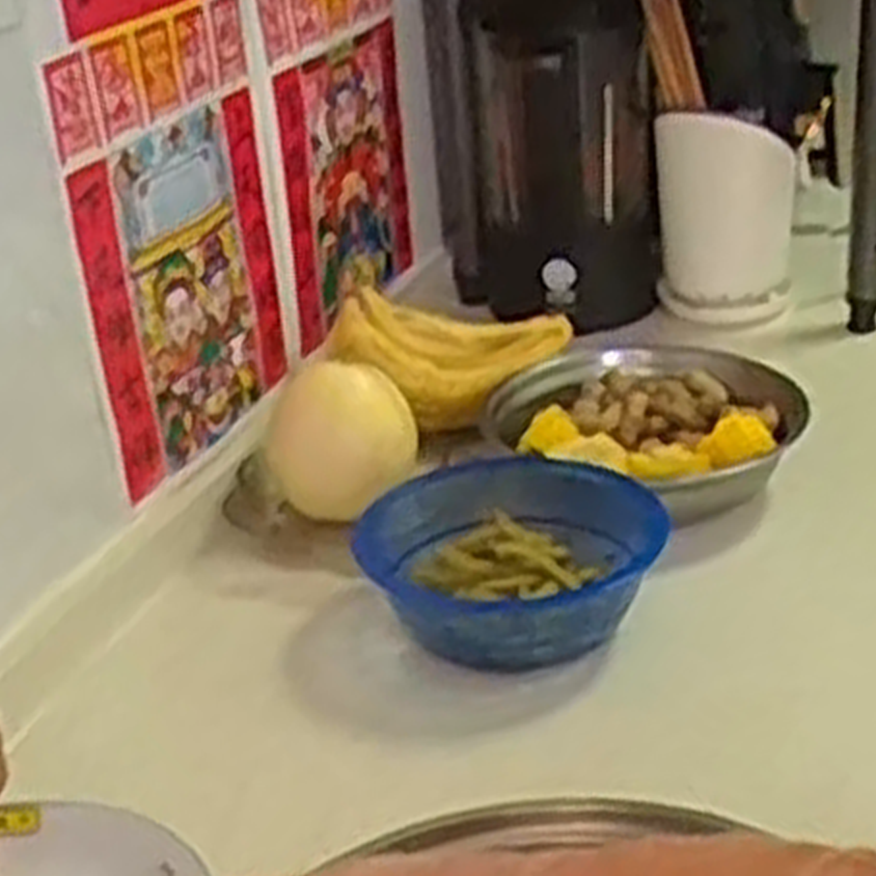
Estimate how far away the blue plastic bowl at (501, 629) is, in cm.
92.1
